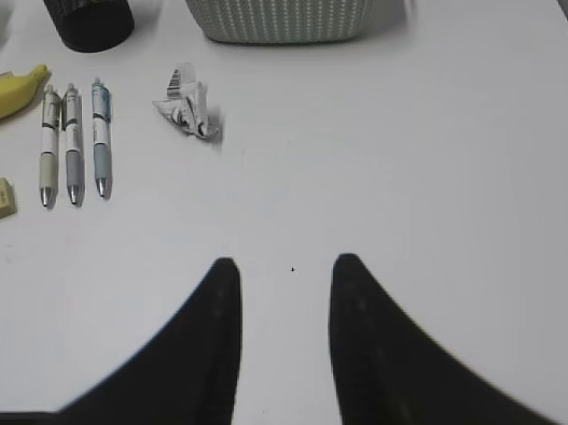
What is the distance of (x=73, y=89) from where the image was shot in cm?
49.6

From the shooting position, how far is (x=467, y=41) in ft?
1.64

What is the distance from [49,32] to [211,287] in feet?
1.79

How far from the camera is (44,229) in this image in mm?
407

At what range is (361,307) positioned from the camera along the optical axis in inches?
3.73

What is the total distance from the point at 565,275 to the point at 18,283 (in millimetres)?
377

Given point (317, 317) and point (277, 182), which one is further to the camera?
point (277, 182)

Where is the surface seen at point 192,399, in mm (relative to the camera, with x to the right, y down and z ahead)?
(-12, 24, 68)

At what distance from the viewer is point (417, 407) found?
67mm

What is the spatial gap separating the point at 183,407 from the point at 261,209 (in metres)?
0.34

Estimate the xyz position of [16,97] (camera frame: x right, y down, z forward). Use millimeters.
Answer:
(-237, -103, 473)

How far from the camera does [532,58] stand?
1.572 feet

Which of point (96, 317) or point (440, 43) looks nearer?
point (96, 317)

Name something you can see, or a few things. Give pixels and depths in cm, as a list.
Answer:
- pens (74,144): 45.3 cm

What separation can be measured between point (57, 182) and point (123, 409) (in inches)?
15.99

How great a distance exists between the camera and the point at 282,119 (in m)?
0.46

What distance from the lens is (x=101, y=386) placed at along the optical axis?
0.07m

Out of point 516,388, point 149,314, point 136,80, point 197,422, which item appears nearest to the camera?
point 197,422
